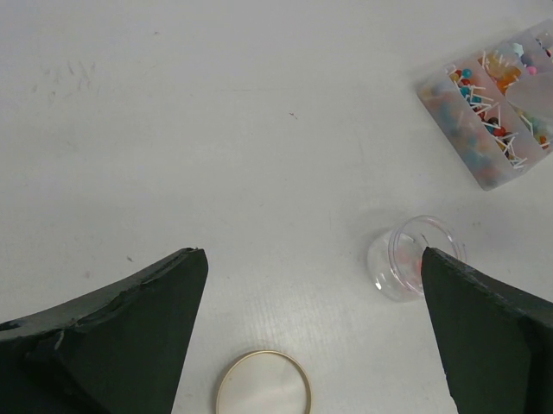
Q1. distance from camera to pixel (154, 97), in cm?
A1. I'd estimate 41.3 cm.

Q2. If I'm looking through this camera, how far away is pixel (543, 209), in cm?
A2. It's 50.3 cm away.

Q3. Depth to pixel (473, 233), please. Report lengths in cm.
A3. 45.9 cm.

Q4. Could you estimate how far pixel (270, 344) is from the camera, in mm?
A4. Estimated at 359 mm.

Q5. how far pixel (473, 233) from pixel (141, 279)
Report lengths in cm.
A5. approx 45.4 cm

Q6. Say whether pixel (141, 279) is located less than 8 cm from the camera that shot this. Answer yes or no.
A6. no

